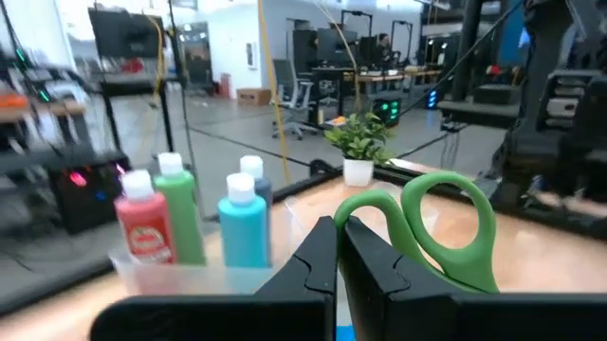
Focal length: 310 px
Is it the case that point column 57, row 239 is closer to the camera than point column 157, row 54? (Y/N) Y
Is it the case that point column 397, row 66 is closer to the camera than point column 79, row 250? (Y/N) N
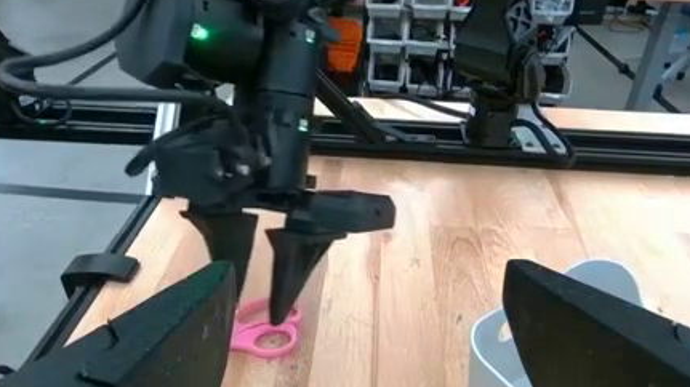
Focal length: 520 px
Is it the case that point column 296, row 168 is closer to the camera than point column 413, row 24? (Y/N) Y
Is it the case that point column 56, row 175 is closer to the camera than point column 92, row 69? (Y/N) Y
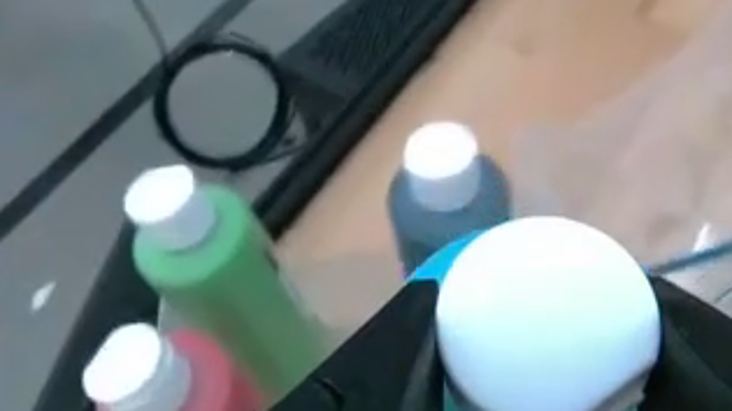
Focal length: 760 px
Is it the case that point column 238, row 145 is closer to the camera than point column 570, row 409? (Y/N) N
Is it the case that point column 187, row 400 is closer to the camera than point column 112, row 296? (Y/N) Y
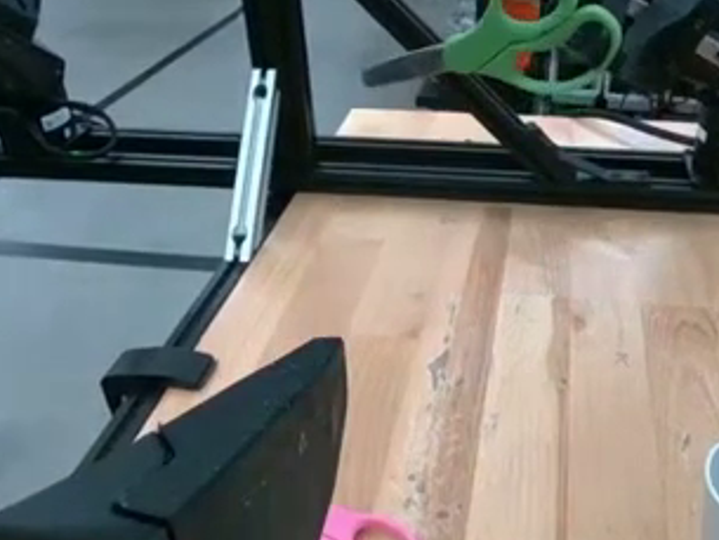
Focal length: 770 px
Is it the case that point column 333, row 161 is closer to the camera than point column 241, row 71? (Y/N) Y
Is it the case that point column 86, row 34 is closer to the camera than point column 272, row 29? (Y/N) N
